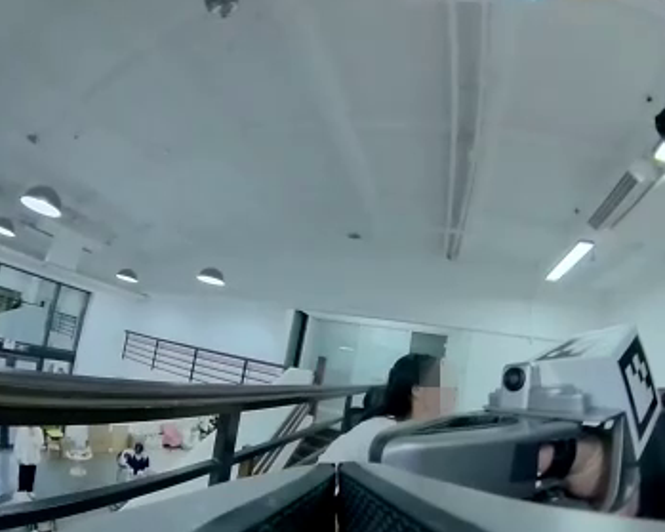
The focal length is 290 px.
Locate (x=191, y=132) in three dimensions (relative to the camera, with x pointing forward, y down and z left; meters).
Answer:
(3.433, -1.744, 1.764)

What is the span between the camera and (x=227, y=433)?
2.405 ft

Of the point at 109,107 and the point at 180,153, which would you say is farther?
the point at 180,153

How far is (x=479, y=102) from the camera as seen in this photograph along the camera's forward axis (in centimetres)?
220.2

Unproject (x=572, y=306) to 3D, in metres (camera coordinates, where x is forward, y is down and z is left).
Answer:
(4.313, 0.550, -4.392)

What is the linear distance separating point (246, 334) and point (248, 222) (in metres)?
2.358

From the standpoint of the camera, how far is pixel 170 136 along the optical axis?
350.0 centimetres

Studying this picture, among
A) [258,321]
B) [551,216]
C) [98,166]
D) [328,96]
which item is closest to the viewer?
[328,96]

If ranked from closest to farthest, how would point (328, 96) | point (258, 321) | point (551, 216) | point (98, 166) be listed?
point (328, 96) < point (551, 216) < point (98, 166) < point (258, 321)

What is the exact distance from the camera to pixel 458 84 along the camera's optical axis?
219.6 centimetres

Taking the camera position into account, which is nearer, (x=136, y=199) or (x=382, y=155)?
(x=382, y=155)

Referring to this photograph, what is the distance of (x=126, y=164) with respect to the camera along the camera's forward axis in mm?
4096

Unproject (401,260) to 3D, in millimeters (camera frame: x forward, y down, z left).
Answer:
(5631, -133, -1347)

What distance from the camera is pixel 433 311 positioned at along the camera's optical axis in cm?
509.3

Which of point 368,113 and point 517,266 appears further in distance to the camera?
point 517,266

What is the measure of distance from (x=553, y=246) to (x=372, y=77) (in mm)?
3752

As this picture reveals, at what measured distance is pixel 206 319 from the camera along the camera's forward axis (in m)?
6.256

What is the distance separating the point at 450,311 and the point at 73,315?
8.559 metres

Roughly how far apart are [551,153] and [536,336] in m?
3.296

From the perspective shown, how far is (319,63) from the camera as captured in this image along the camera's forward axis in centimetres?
245.3

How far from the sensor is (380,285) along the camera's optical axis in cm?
553.0

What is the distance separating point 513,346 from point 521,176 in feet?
9.994

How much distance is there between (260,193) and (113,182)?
2.786 meters
